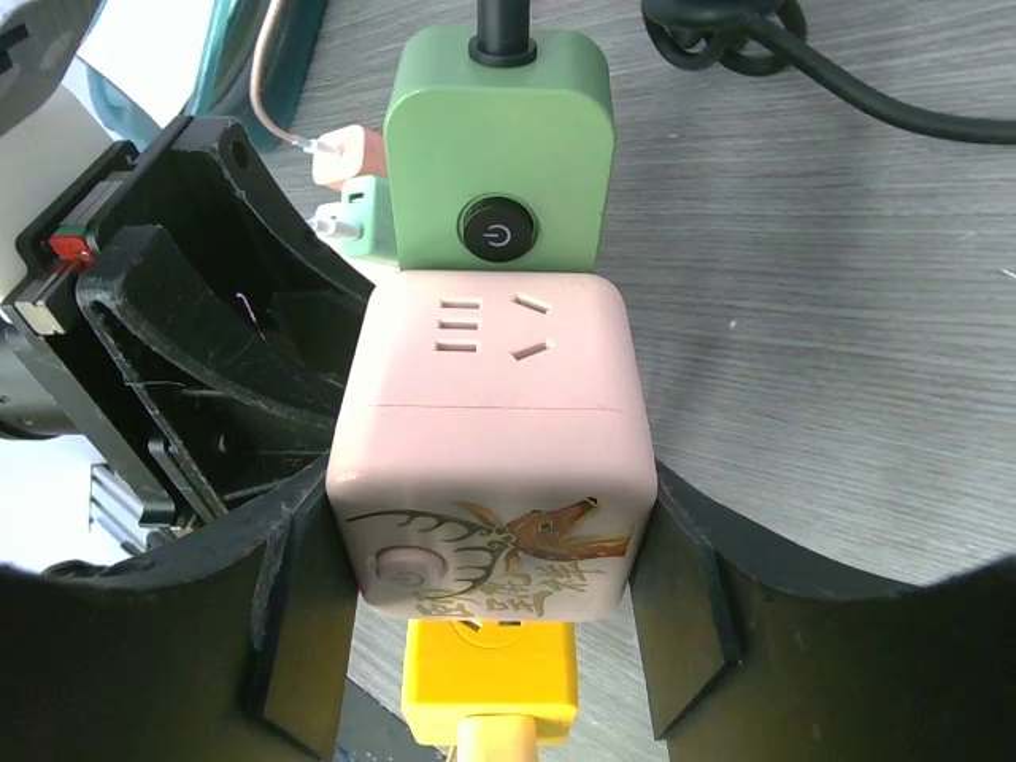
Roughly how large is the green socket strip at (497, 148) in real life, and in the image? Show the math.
Physical span ≈ 4.4 cm
Opposite edges: (386, 147), (613, 151)
Apparent span = sqrt((613 - 386)^2 + (151 - 147)^2) = 227 px
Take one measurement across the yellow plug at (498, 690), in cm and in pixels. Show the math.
Physical span ≈ 5.6 cm
Opposite edges: (404, 690), (577, 690)
Apparent span = 577 - 404 = 173 px
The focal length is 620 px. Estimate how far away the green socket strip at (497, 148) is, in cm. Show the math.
Depth = focal length * physical span / apparent span = 620 * 4.4 / 227 = 12.0 cm
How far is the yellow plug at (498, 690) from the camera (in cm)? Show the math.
Depth = focal length * physical span / apparent span = 620 * 5.6 / 173 = 20.1 cm
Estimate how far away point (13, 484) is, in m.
0.748
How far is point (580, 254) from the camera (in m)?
0.137
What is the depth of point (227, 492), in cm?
17.4
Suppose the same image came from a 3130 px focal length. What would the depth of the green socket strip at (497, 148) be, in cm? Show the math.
Depth = focal length * physical span / apparent span = 3130 * 4.4 / 227 = 60.7 cm
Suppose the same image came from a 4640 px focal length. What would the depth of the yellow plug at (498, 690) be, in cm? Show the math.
Depth = focal length * physical span / apparent span = 4640 * 5.6 / 173 = 150.2 cm
